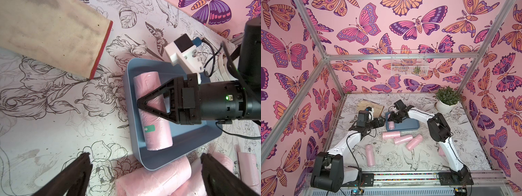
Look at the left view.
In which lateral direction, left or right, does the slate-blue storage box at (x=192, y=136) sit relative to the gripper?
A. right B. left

A

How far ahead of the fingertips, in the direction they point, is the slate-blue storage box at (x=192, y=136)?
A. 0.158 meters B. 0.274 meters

A

